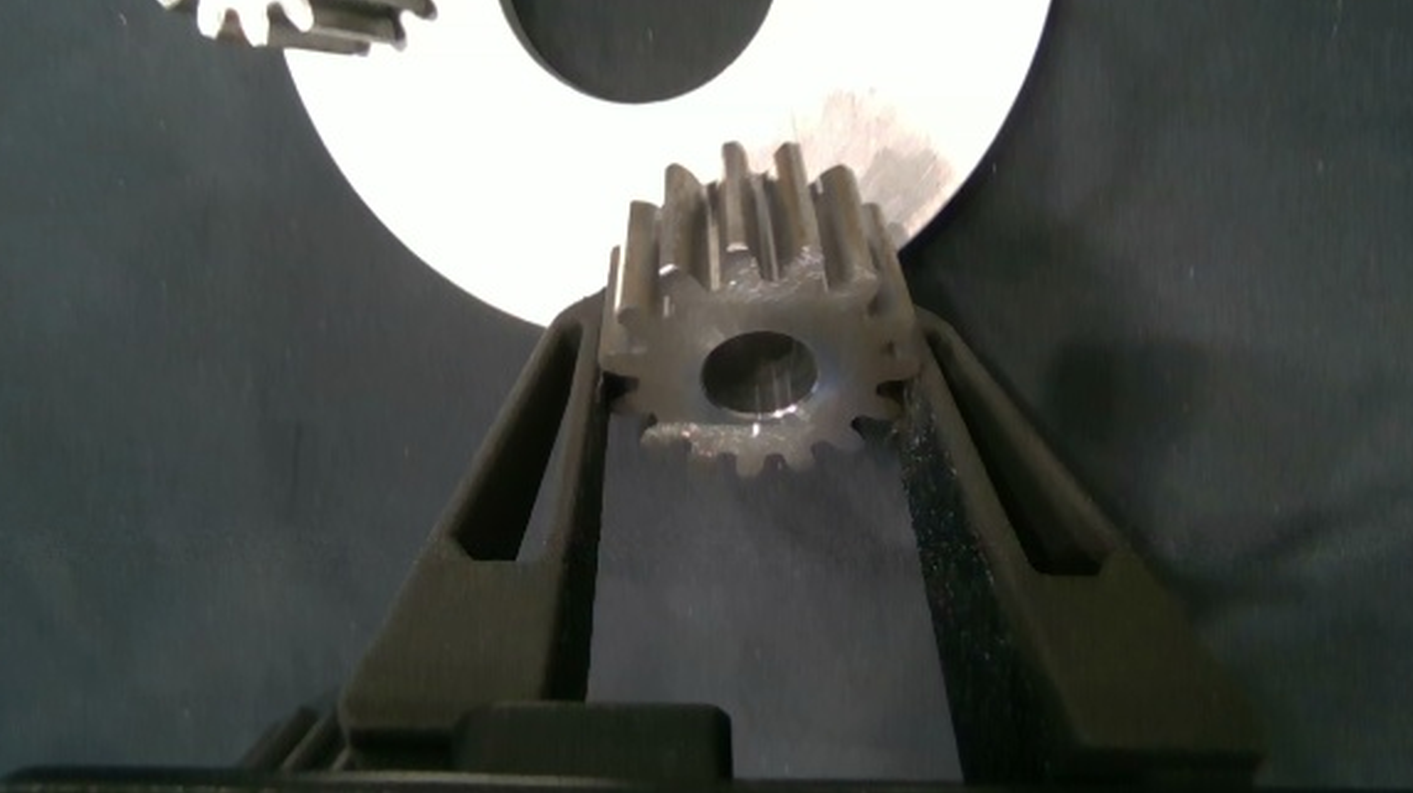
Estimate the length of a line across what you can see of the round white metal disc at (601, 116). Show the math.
Real span ≈ 12.3 cm
Edges: (312, 116), (1004, 116)
Apparent span = 1004 - 312 = 692 px
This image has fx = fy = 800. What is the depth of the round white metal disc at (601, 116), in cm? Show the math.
Distance from the camera = focal length * real span / apparent span = 800 * 12.3 / 692 = 14.2 cm
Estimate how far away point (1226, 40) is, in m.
0.135
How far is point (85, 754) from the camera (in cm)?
22.4
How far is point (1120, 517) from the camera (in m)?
0.161
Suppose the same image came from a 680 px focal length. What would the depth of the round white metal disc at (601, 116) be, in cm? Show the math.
Distance from the camera = focal length * real span / apparent span = 680 * 12.3 / 692 = 12.1 cm
